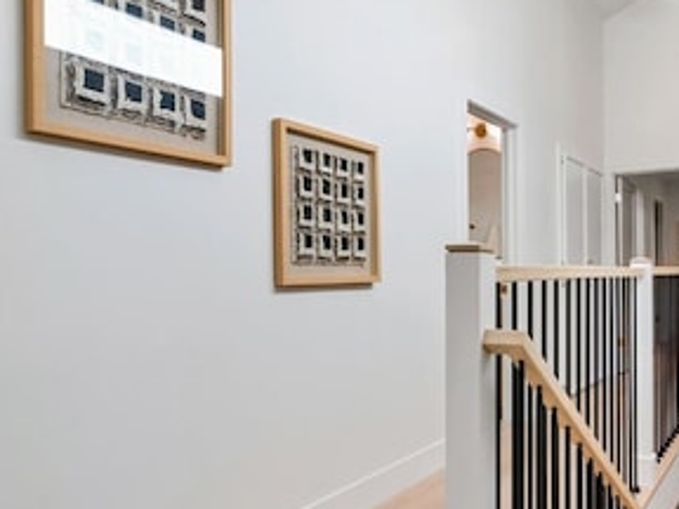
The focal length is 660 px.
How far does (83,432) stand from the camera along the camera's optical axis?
1.93 metres

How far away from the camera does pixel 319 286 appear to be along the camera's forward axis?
108 inches

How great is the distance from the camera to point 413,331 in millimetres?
3336

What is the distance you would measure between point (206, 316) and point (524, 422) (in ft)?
3.82

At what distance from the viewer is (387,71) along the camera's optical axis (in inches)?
128

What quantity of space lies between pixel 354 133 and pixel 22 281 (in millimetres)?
1600

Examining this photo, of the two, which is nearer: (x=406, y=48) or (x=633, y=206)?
(x=406, y=48)

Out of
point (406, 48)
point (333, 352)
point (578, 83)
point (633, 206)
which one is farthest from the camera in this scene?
point (633, 206)

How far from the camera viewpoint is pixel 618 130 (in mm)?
6447

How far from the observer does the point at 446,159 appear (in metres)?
3.69

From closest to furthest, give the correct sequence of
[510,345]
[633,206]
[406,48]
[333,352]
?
[510,345], [333,352], [406,48], [633,206]

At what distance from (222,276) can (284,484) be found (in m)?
0.84

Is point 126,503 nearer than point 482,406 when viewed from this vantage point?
No

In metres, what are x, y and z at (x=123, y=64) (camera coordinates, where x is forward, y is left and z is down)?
(2.06, 0.61, -0.55)

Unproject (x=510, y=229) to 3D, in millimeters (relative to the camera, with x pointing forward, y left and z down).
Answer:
(4531, -1230, -172)

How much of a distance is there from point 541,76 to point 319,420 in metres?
3.57

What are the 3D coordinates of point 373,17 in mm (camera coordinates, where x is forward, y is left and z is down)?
(3174, -184, -1122)

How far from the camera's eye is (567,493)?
5.96ft

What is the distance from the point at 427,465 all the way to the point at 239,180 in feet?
6.09

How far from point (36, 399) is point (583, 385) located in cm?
191

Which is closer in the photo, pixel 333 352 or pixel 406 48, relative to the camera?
pixel 333 352

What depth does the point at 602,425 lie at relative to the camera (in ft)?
9.20

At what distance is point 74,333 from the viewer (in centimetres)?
193
